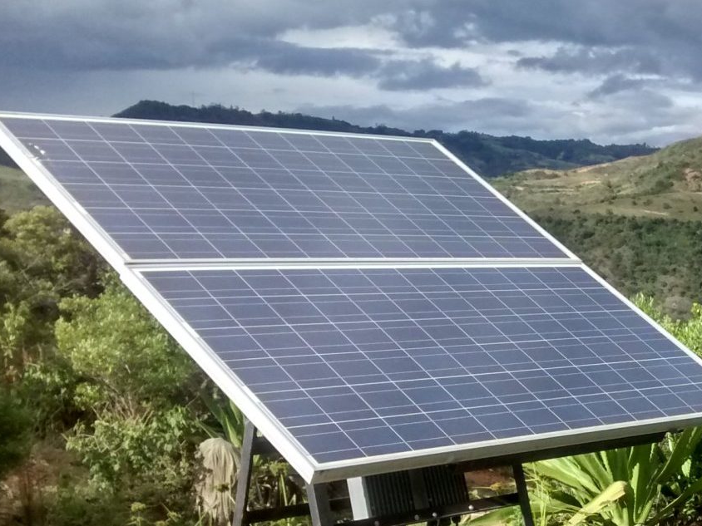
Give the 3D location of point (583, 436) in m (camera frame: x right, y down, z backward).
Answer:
(1.47, 1.10, -6.16)

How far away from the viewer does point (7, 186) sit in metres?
44.3

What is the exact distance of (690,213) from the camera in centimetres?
5723

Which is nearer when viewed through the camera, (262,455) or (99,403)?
(262,455)

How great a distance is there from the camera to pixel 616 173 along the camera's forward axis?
73.6 meters

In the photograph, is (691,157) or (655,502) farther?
(691,157)

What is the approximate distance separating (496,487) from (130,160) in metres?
6.92

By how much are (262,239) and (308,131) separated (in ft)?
9.62

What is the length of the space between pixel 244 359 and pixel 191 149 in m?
3.34

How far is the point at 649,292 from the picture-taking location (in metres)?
42.2

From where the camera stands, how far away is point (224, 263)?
6.81m

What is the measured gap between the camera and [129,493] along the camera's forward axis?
1438 cm

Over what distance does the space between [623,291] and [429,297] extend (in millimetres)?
37005

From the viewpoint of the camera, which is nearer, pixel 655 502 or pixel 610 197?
pixel 655 502

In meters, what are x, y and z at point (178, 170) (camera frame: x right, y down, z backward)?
(-1.40, -0.75, -8.03)

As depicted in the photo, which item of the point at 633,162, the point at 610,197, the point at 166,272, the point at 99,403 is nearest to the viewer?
the point at 166,272

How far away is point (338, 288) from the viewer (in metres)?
7.04

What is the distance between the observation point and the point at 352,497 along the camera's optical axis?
7.08m

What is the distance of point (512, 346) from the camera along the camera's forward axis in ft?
23.0

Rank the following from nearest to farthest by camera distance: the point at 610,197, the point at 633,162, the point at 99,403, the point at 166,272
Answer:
the point at 166,272
the point at 99,403
the point at 610,197
the point at 633,162

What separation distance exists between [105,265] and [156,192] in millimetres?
19271

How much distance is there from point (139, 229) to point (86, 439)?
913 centimetres

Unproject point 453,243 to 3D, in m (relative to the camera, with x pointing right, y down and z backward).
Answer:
(0.90, -0.17, -8.54)
